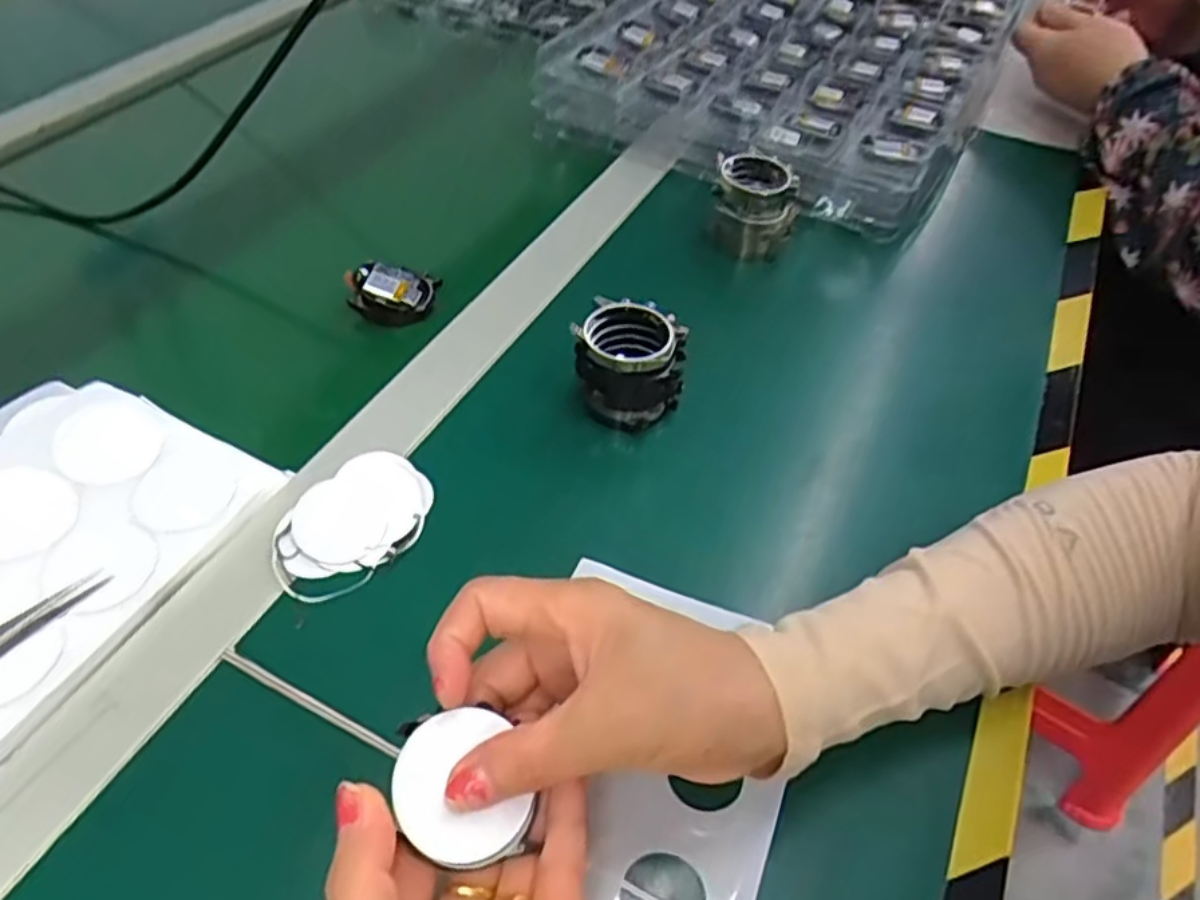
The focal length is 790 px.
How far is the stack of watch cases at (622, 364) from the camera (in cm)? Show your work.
Edges: (630, 299), (630, 433)
True size ~ 6.8 cm
Size in the image = 433 - 299 = 134 px
Depth = focal length * true size / size in the image = 790 * 6.8 / 134 = 40.1 cm
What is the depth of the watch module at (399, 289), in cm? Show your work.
Edges: (344, 276), (433, 306)
True size ~ 5.7 cm
Size in the image = sqrt((433 - 344)**2 + (306 - 276)**2) = 94 px
Depth = focal length * true size / size in the image = 790 * 5.7 / 94 = 47.9 cm
